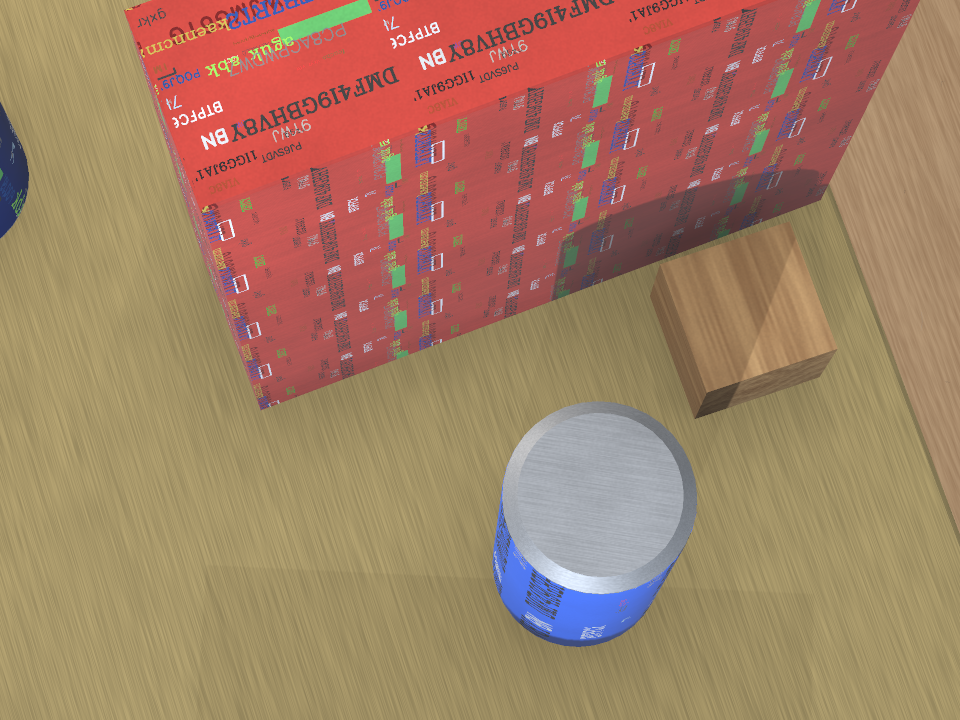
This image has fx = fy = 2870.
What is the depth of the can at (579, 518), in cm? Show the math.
Actual span ≈ 5.1 cm
Edges: (503, 481), (672, 565)
Span in the image = √((672 - 503)² + (565 - 481)²) = 189 px
Depth = focal length · actual span / span in the image = 2870 · 5.1 / 189 = 77.4 cm
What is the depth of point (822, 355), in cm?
88.2
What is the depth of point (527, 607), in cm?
85.2
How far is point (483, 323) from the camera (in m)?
0.917
